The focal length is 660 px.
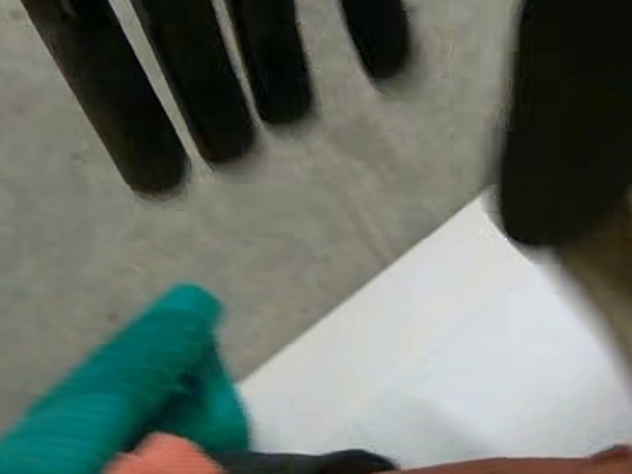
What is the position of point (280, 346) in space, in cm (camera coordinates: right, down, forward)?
(-2.9, 8.9, 53.7)

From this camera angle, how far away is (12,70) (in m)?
0.466

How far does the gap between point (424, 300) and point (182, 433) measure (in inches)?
8.18

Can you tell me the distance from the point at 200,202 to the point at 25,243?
0.127 m

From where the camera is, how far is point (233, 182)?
0.517 m

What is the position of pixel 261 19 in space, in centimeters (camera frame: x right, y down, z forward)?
(-1.3, -5.4, 15.9)

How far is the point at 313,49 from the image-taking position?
528 mm

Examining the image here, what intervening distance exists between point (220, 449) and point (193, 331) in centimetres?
5.4

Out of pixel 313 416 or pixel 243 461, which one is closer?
pixel 243 461

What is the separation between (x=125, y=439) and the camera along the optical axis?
0.877ft

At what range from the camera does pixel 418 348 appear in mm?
391

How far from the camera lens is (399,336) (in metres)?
0.421

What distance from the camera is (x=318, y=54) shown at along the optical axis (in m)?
0.530

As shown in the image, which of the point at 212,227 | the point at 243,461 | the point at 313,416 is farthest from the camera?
the point at 212,227

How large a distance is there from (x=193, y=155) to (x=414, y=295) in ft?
0.655

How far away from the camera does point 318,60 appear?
530 mm

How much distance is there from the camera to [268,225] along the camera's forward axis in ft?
1.731

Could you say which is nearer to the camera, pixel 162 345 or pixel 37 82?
pixel 162 345

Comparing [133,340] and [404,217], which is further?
[404,217]

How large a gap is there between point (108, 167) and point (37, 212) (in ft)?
0.193

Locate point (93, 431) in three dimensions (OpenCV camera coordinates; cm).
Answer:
(-8.5, 7.5, 25.6)

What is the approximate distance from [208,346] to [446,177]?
12.68 inches

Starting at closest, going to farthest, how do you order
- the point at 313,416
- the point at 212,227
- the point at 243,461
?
the point at 243,461
the point at 313,416
the point at 212,227
